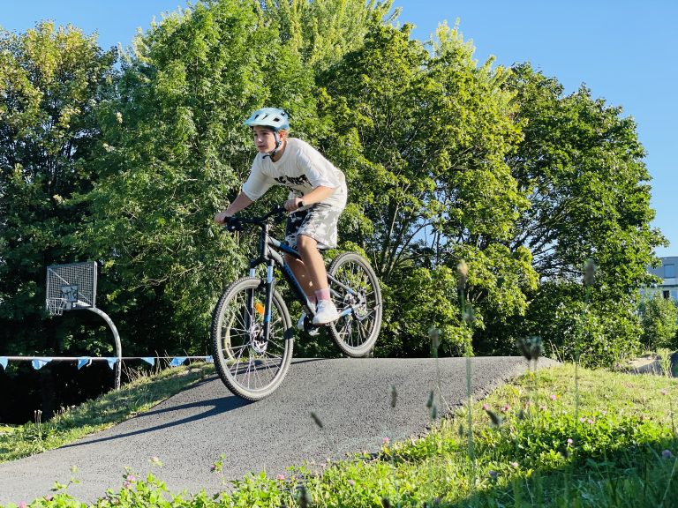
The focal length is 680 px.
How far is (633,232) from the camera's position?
2314 cm

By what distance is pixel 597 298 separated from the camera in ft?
74.5

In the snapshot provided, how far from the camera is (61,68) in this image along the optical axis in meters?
27.3

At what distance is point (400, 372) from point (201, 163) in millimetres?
12763

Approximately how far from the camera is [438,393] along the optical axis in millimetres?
5613

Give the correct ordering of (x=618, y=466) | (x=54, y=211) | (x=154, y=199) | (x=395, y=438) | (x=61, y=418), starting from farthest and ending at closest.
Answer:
(x=54, y=211) → (x=154, y=199) → (x=61, y=418) → (x=395, y=438) → (x=618, y=466)

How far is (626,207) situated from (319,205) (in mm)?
20282

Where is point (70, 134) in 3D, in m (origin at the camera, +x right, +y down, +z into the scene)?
(-10.32, -4.59, 26.00)

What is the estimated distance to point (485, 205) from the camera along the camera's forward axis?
21.1m

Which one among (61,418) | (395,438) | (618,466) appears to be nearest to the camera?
(618,466)

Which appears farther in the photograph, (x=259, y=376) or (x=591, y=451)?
(x=259, y=376)

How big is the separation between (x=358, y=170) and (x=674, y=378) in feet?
47.2

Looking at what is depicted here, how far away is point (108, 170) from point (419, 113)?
10.1m

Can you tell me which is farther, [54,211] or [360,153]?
[54,211]

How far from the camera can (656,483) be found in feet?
8.16

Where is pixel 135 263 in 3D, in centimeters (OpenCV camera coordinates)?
(-616, 28, 2050)

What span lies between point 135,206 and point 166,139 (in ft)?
6.67

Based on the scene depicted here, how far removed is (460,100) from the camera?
71.3ft

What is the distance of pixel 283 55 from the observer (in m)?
21.1

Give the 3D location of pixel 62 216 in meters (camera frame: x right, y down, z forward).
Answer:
(-10.58, -1.43, 25.89)

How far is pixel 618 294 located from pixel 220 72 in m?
14.6

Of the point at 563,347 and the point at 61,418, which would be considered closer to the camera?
the point at 61,418

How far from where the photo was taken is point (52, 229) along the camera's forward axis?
80.8 feet
